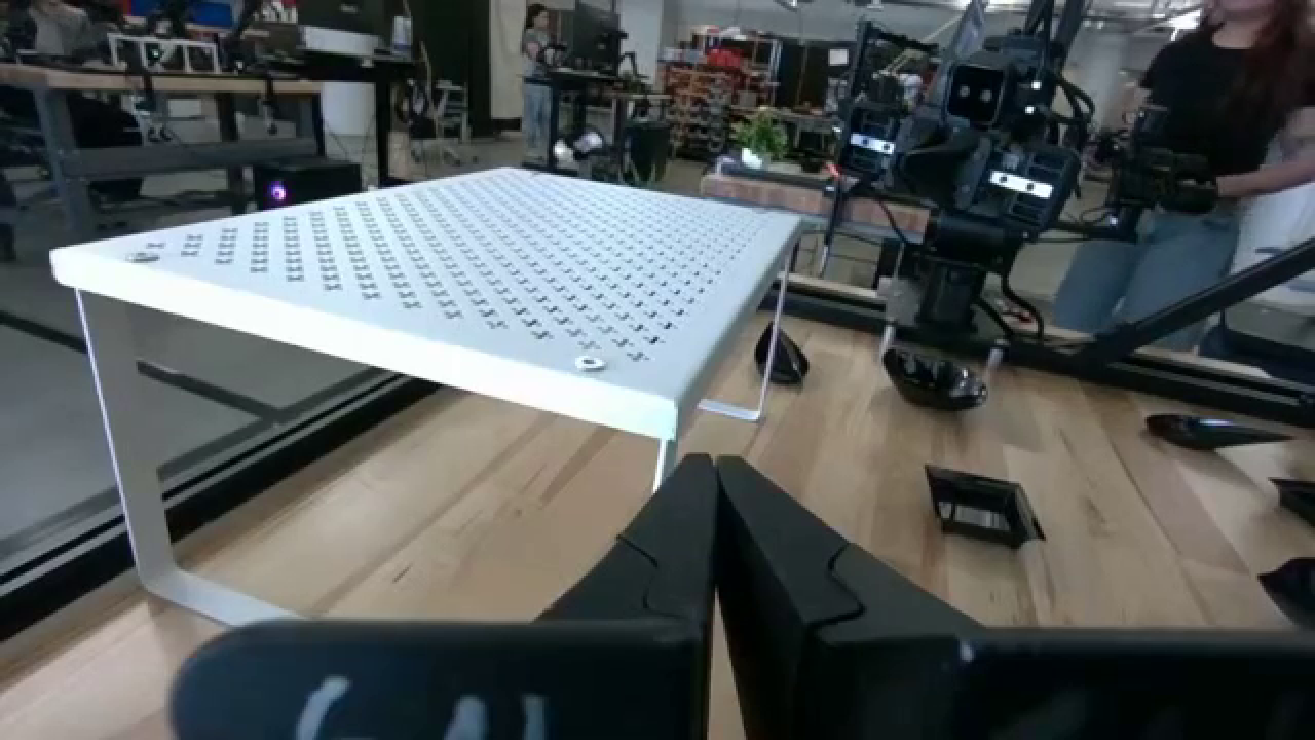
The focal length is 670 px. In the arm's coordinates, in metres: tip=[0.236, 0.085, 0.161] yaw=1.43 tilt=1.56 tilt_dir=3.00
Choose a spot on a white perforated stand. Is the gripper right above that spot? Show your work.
White perforated stand: at (545, 290)
Where the gripper would land: below the image
Error right in the image ≈ -0.055 m
Error up in the image ≈ 0.154 m
Image right, in the arm's axes = (cos(yaw), sin(yaw)) = (cos(1.43), sin(1.43)) = (0.140, 0.990)
Image up, in the arm's axes = (-sin(yaw), cos(yaw)) = (-0.990, 0.140)
Move = error right · image right + error up · image up = -0.055 · (0.140, 0.990) + 0.154 · (-0.990, 0.140) = (-0.160, -0.033) m
Goal = tip + move = (0.236, 0.085) + (-0.160, -0.033) = (0.076, 0.052) m
Distance to move = √((-0.160)² + (-0.033)²) = 0.163 m
Lined up (within 0.02 m)? 0.163 ≥ 0.02, so no
